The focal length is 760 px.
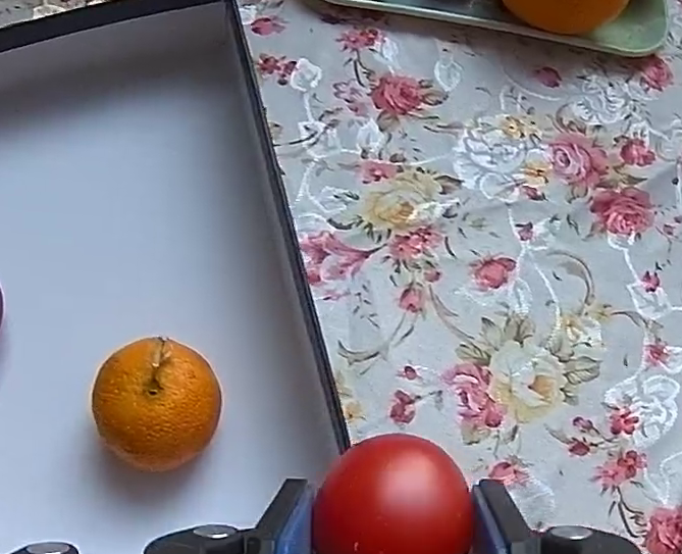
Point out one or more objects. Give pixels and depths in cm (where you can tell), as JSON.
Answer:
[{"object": "box", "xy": [269, 191]}, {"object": "tomato", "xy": [391, 518], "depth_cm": 13.2}]

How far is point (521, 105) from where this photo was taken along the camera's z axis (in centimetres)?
32.3

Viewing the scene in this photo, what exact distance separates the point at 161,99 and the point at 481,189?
13.6 cm

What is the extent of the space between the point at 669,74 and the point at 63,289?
0.290 m

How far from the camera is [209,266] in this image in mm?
277

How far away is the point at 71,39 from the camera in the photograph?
0.277 m

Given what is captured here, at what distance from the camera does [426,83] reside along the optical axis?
32.4 centimetres

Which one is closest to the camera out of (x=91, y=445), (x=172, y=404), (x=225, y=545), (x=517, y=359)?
(x=225, y=545)

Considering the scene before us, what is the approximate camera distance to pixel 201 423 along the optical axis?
23.2 cm

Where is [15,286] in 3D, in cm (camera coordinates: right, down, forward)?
(-12.3, 0.2, 26.9)

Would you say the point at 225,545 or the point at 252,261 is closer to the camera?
the point at 225,545

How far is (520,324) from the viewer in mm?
282

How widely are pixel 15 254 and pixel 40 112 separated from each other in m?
0.063

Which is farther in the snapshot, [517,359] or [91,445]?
[517,359]

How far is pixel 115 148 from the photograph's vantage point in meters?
0.292

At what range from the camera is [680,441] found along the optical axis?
0.268m

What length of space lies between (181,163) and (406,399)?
12.4cm

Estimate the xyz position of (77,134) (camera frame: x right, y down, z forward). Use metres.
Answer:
(-0.107, -0.058, 0.293)
